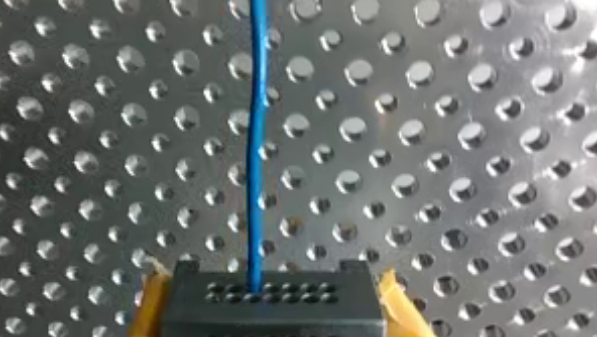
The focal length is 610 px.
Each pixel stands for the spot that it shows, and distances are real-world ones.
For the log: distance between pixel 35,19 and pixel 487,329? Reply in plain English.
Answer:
In the real scene, pixel 35,19 and pixel 487,329 are separated by 20.6 cm, point to point.
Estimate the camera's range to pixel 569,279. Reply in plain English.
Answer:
Relative to the camera, pixel 569,279 sits at a depth of 22.9 cm.
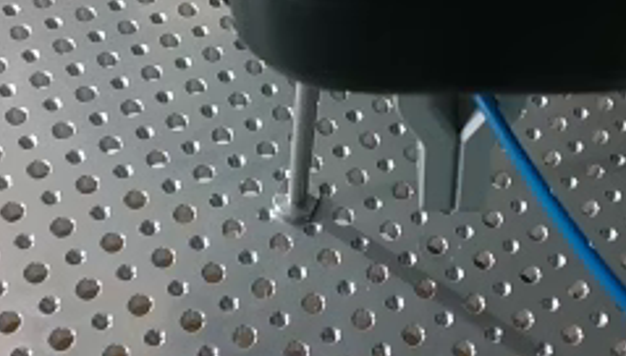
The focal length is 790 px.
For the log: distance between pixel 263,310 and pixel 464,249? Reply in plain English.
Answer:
In the real scene, pixel 263,310 and pixel 464,249 are separated by 8.5 cm, point to point.
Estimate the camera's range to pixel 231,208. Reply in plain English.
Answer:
Relative to the camera, pixel 231,208 sits at a depth of 32.6 cm.
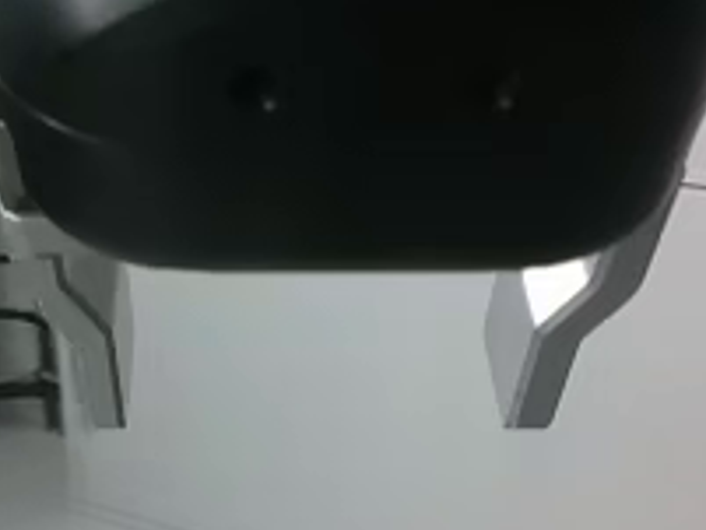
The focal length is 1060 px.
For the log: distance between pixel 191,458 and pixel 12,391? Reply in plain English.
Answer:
In the real scene, pixel 191,458 and pixel 12,391 are separated by 50.4 cm, point to point.
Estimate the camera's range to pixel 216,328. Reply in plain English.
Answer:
Relative to the camera, pixel 216,328 sits at a depth of 155.6 cm.
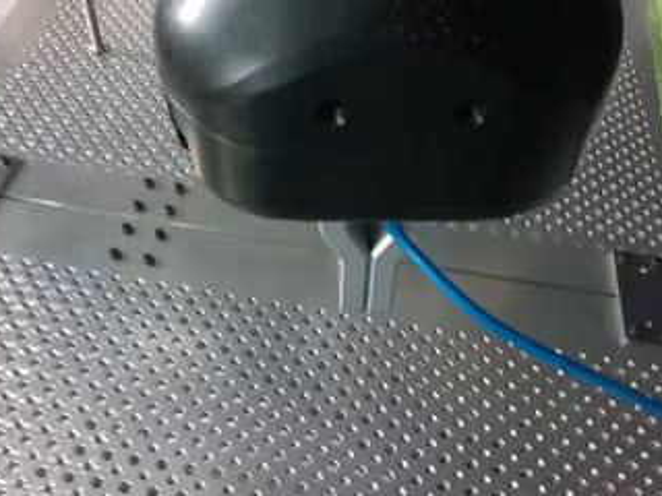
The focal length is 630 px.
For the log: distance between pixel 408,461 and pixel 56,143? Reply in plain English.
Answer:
In the real scene, pixel 408,461 and pixel 56,143 are separated by 46.0 cm, point to point.
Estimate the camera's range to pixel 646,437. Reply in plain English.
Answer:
Relative to the camera, pixel 646,437 sits at a depth of 48.6 cm.
